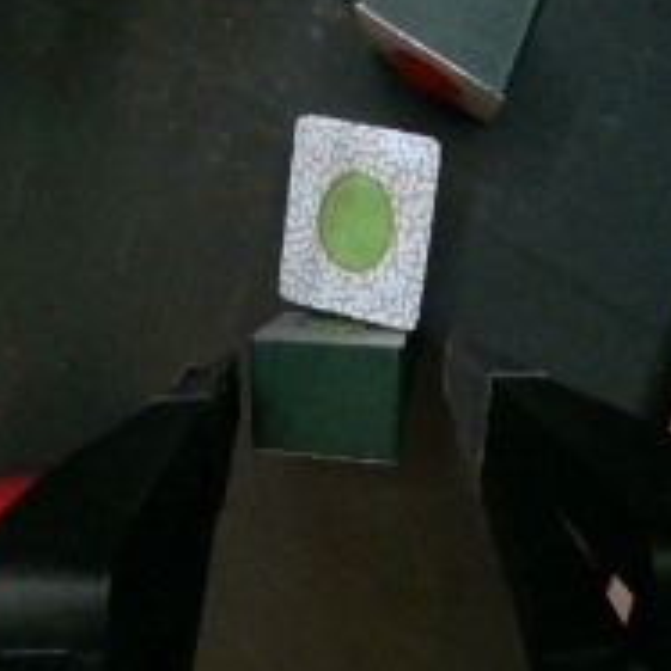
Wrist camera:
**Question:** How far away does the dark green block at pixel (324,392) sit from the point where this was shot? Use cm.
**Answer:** 13.0 centimeters

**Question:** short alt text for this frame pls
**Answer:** Gripper fingers around a dark green block

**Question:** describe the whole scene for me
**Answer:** Two black gripper fingers reach in from the bottom corners over a dark surface, with a dark green block between them. A white rounded rectangular piece with a crackle pattern and a green oval sits at the block's far edge. Another dark block with a red spot on its pale side is partly visible at the top, and a bit of something red shows at the left edge.

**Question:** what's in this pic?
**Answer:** A gripper's two black fingers are either side of a dark green block, with a white crackle-patterned card bearing a green oval just beyond it.

